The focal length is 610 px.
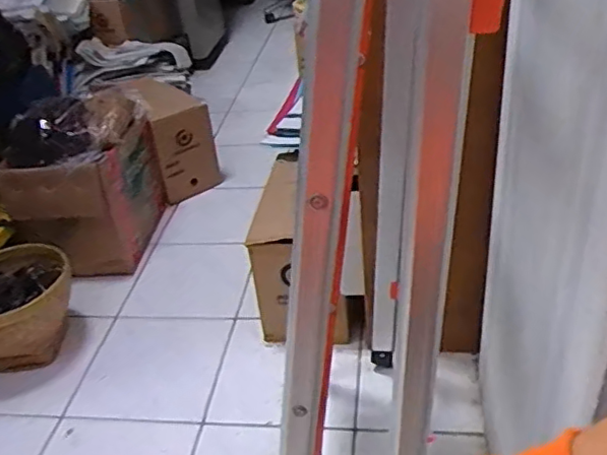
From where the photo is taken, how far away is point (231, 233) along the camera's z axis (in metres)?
1.679

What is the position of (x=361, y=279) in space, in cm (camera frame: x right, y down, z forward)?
(11.5, 10.4, 121.6)

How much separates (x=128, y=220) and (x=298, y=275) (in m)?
1.122

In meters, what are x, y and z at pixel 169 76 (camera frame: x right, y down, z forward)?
(-0.471, -0.531, 2.149)

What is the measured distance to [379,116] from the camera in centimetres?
94.1

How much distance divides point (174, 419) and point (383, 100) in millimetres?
747

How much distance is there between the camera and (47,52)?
6.139ft

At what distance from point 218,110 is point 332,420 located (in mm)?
1457

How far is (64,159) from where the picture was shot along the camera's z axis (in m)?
1.450

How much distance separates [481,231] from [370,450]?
0.459 m

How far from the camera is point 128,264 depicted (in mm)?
1580

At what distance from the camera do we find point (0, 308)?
4.241 feet

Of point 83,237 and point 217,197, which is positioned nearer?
point 83,237

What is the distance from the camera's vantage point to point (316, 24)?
43.4cm

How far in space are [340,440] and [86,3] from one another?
1.777 meters

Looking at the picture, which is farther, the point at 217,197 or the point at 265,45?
the point at 265,45

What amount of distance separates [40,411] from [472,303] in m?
0.890

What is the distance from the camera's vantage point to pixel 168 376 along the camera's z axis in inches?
51.48

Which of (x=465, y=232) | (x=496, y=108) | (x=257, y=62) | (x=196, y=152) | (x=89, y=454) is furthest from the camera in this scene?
(x=257, y=62)

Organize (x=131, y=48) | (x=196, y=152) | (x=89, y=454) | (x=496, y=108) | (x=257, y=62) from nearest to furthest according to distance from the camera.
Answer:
(x=496, y=108)
(x=89, y=454)
(x=196, y=152)
(x=131, y=48)
(x=257, y=62)

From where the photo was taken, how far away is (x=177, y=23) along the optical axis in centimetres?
249.4

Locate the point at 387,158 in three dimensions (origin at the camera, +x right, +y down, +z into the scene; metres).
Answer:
(0.138, -0.113, 1.003)

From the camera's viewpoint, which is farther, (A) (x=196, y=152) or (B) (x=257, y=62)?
(B) (x=257, y=62)
